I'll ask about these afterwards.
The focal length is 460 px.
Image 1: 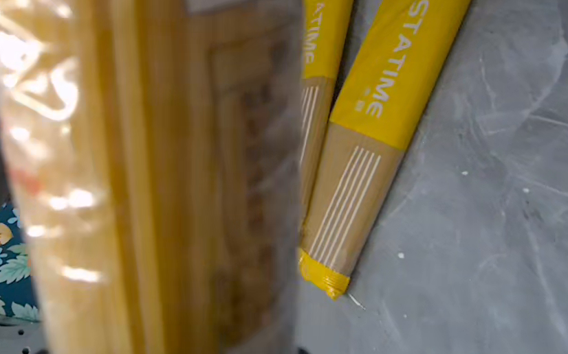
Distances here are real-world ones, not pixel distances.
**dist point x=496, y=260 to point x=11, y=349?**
~0.387 m

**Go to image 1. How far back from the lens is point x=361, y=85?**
~0.432 m

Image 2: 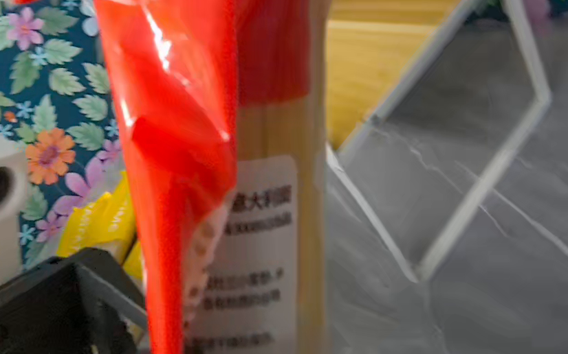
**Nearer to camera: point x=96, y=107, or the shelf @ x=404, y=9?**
the shelf @ x=404, y=9

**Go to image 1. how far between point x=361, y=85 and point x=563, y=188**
~0.159 m

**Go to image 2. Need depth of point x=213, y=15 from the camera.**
~0.065 m

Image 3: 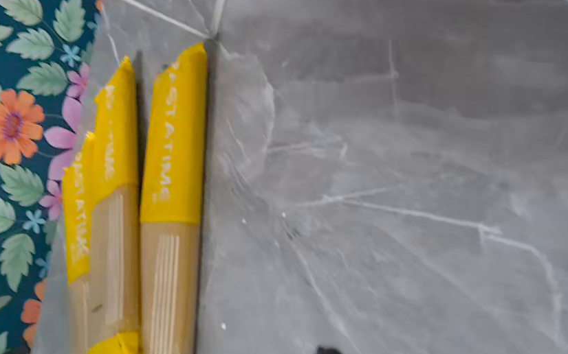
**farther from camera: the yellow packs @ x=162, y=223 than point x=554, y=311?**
yes

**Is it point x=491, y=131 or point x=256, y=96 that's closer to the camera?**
point x=491, y=131

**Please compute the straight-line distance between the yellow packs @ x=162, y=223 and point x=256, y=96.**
~0.130 m

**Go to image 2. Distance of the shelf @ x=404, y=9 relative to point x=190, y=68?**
~0.354 m

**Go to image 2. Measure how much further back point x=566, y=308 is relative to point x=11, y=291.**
~0.177 m

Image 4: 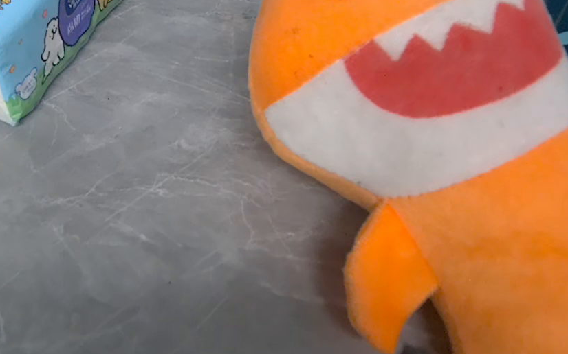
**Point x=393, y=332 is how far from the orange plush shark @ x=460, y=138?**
~0.066 m

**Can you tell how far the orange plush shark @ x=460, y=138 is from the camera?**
~0.166 m

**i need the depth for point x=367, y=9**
~0.169 m

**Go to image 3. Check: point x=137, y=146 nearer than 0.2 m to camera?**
no

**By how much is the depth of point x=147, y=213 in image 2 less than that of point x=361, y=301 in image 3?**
0.223 m

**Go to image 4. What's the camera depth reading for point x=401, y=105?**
~0.167 m

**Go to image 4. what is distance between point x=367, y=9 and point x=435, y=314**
~0.115 m

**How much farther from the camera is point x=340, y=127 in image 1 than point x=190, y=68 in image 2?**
0.373 m

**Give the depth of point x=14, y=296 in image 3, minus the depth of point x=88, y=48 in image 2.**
-0.170 m

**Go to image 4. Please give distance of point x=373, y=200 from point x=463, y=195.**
~0.031 m

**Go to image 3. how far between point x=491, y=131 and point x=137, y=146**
~0.342 m

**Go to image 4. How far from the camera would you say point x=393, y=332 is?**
~0.182 m

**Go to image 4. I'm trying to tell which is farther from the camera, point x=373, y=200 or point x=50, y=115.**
point x=50, y=115

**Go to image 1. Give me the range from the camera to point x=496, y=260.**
~0.353 m

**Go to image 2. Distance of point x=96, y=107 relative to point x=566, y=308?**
~0.748 m

